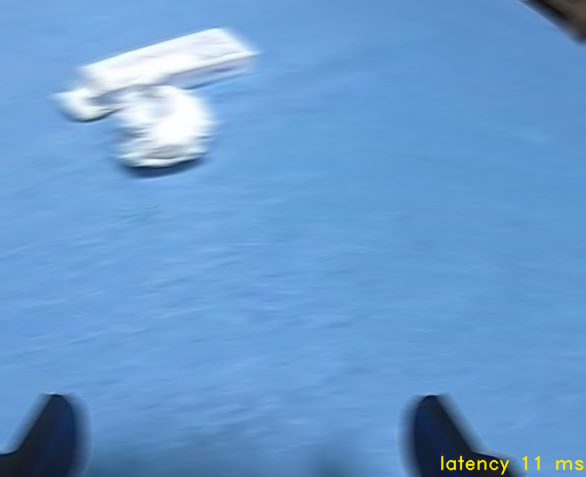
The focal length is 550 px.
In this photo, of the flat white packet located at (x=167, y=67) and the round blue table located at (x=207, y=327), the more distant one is the flat white packet.
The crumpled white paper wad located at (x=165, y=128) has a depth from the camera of 277 millimeters.
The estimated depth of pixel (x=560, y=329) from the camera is 239 millimeters.
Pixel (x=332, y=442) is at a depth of 197 millimeters.
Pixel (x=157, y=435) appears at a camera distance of 194 millimeters.
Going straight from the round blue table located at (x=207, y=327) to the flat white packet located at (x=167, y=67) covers 196 millimeters.
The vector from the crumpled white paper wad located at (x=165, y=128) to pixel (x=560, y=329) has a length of 225 millimeters.
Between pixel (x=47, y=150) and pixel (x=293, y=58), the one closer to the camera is pixel (x=47, y=150).
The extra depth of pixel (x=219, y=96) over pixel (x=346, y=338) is 123 millimeters.
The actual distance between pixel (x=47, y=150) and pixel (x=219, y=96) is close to 118 millimeters.
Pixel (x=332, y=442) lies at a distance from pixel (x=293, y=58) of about 287 millimeters.
